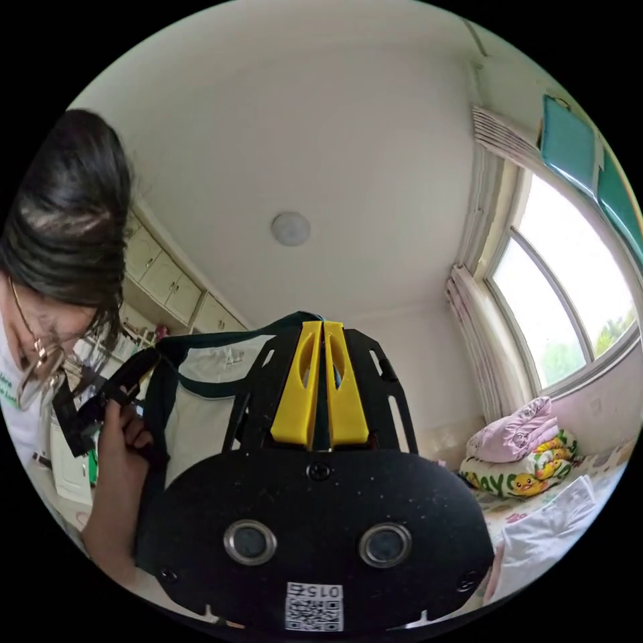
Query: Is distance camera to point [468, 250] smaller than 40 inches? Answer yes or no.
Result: no
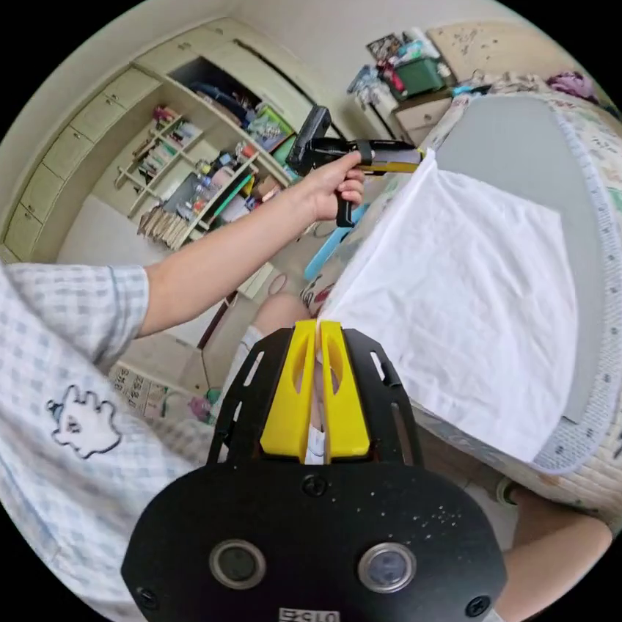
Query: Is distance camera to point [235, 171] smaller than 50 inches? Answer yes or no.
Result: no
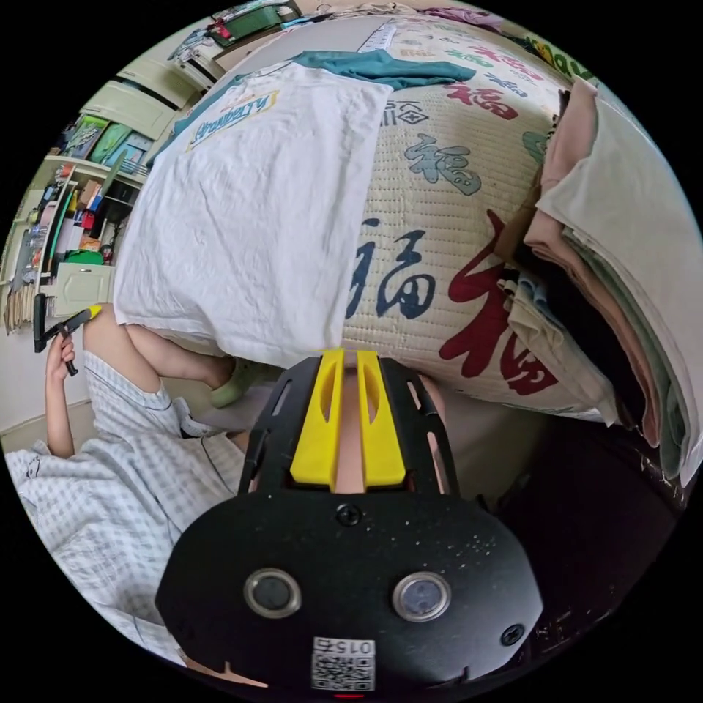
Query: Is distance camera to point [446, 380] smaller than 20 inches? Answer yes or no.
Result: yes
